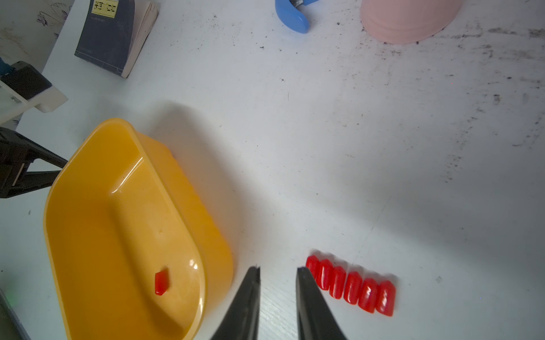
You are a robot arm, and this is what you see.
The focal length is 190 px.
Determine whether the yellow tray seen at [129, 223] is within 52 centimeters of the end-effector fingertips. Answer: Yes
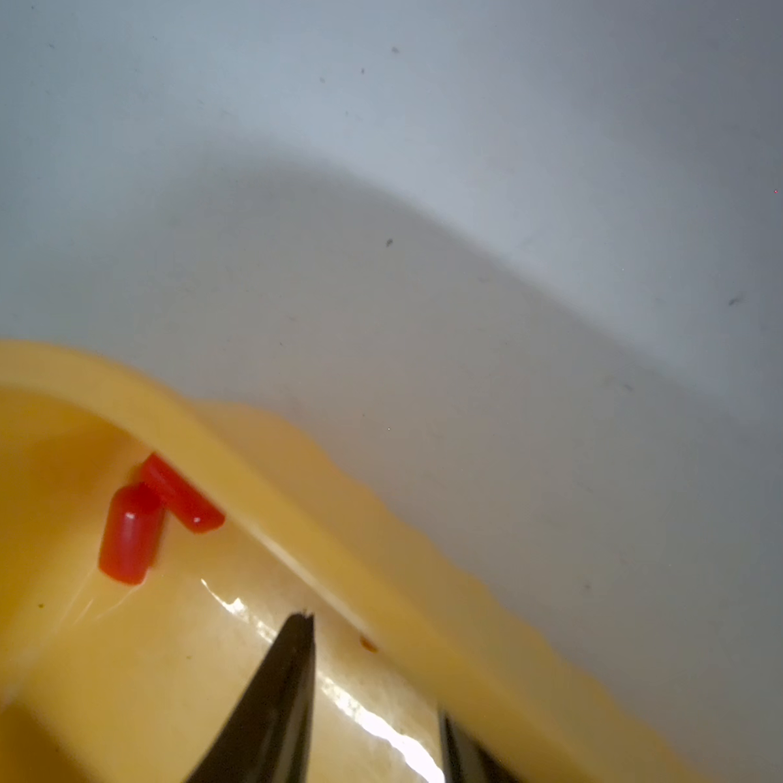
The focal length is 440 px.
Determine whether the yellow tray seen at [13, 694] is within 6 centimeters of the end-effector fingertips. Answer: No
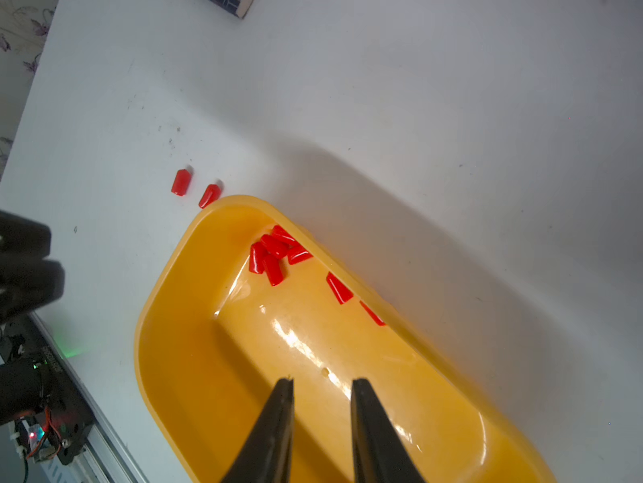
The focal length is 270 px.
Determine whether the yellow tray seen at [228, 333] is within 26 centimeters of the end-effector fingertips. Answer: Yes
